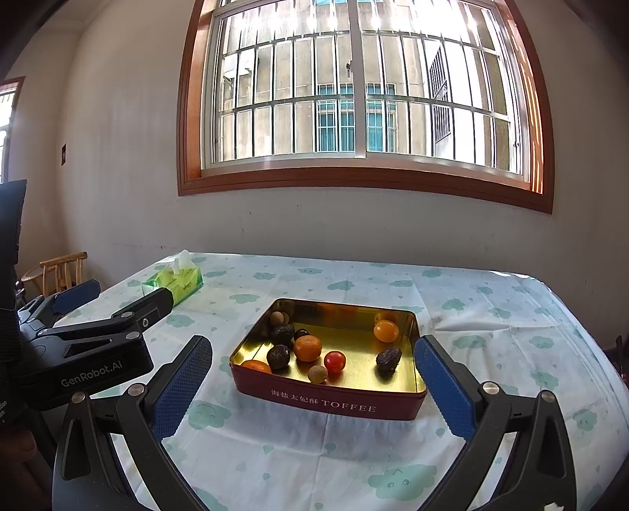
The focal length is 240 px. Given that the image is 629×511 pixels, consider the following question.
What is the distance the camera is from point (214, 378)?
29.6cm

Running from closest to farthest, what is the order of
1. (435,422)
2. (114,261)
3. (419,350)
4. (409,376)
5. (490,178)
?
(419,350) < (435,422) < (409,376) < (490,178) < (114,261)

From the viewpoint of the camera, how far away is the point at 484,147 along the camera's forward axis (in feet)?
2.448

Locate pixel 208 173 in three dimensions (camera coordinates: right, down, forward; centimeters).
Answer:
(-46.6, -41.9, 94.4)

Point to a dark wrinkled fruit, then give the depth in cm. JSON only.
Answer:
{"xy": [389, 359], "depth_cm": 30.2}

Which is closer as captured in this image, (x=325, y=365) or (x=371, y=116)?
(x=325, y=365)

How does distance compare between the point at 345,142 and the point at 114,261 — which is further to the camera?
the point at 114,261

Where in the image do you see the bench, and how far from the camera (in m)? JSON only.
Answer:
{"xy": [491, 314], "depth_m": 0.410}

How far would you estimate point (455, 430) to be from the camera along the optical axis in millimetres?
63

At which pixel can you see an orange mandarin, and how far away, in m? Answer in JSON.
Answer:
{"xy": [308, 348], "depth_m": 0.327}

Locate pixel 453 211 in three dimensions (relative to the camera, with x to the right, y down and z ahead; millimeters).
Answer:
(462, -186, 687)

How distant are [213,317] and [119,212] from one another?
1.220 m

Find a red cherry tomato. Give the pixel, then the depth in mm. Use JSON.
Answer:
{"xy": [335, 361], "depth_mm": 305}

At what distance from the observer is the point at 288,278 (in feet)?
2.032

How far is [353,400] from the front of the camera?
23.0cm

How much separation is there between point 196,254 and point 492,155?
1.273 metres

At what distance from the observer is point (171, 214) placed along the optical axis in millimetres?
972

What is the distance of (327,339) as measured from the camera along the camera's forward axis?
1.267 ft

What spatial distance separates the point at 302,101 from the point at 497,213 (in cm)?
90.0

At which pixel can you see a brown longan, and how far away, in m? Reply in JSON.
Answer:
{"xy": [317, 373], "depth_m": 0.288}

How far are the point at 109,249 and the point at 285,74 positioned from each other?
1529 millimetres

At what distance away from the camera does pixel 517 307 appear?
0.423 meters
